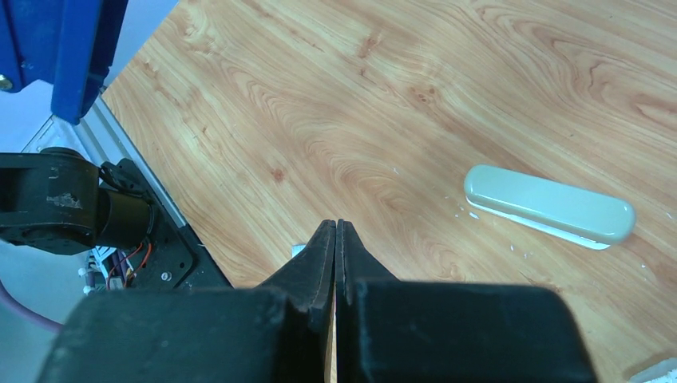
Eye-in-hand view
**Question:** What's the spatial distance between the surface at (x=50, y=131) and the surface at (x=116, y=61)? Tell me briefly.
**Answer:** About 15.5 centimeters apart.

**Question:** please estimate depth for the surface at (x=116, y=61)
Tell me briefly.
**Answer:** Roughly 55.2 centimeters from the viewpoint.

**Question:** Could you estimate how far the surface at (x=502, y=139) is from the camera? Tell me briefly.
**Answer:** The surface at (x=502, y=139) sits about 29.4 centimeters away.

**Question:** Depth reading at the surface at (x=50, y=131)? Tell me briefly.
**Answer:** I'd say 54.9 centimeters.

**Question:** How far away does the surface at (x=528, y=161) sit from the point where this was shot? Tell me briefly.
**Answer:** Close to 28.2 centimeters.

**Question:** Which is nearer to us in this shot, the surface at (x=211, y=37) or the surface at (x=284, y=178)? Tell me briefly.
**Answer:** The surface at (x=284, y=178) is closer.

